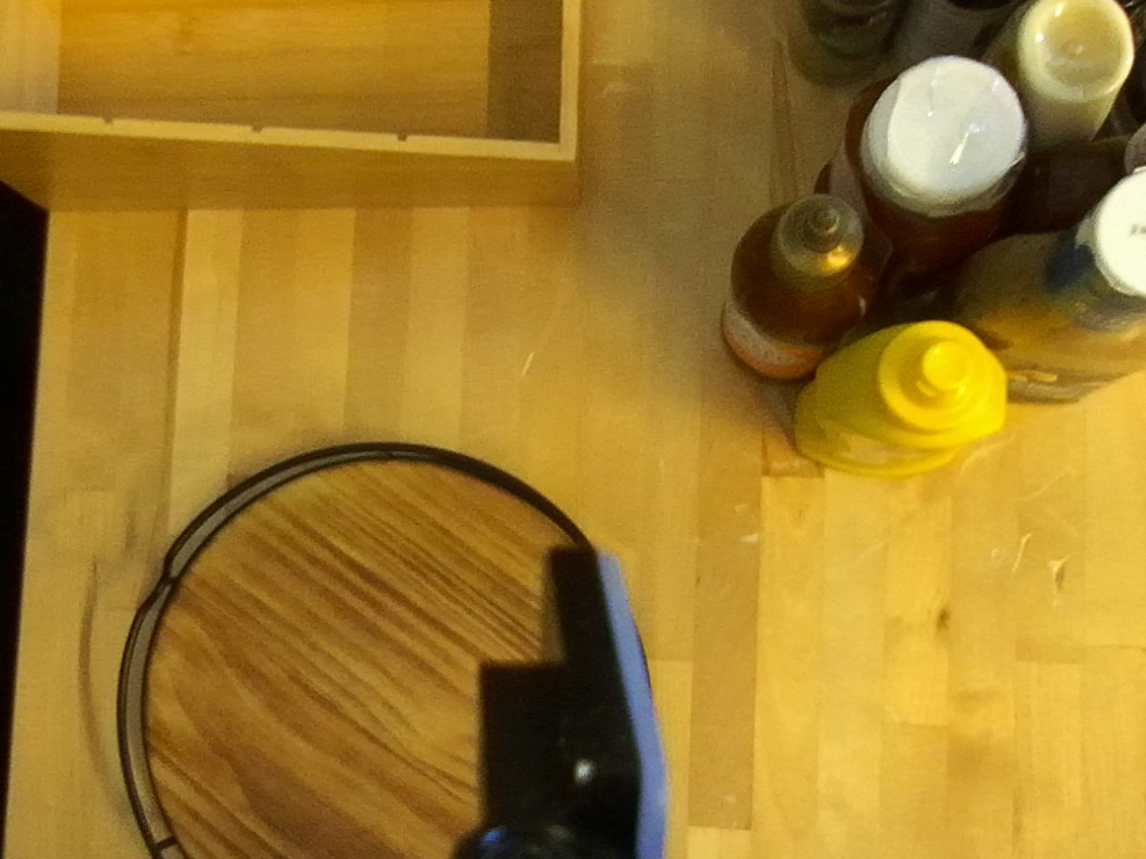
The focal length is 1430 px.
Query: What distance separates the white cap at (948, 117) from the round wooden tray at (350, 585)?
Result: about 318 millimeters
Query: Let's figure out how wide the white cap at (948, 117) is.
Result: about 54 millimeters
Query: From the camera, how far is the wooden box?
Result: about 700 millimeters
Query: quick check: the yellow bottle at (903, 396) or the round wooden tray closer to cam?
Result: the yellow bottle
